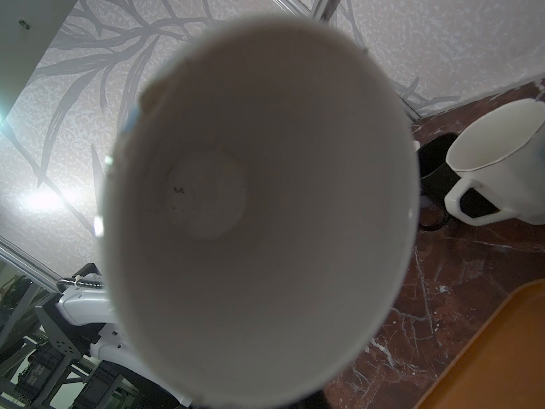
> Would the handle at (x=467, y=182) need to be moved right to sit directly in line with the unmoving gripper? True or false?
False
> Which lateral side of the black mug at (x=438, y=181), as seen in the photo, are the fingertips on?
left
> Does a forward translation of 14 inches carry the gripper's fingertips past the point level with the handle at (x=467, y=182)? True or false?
True
